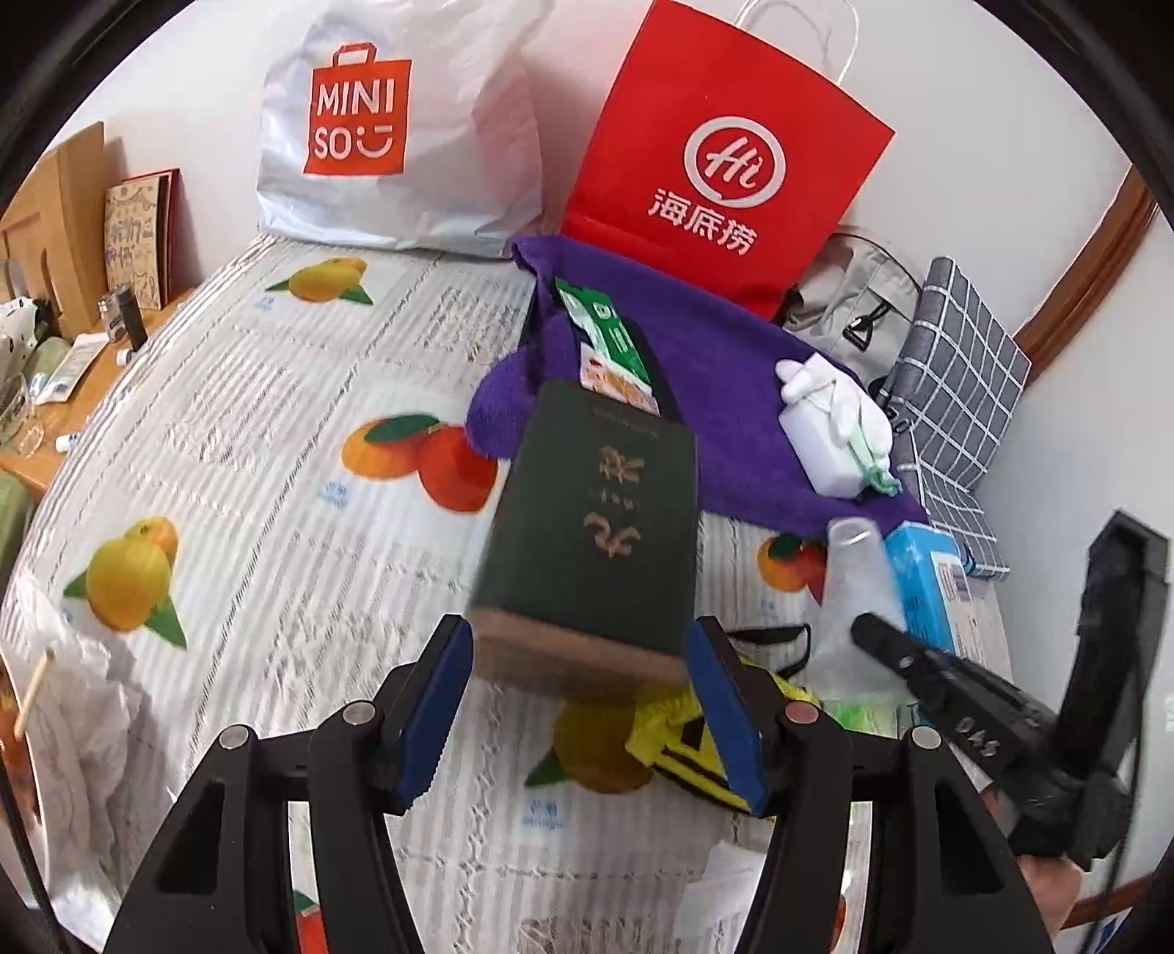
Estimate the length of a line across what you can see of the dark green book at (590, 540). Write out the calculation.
Real size ≈ 7.6 cm
Edges: (491, 528), (695, 553)
Size in the image = √((695 − 491)² + (553 − 528)²) = 206 px
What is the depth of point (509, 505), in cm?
15.5
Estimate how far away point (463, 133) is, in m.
0.20
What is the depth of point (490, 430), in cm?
21.8
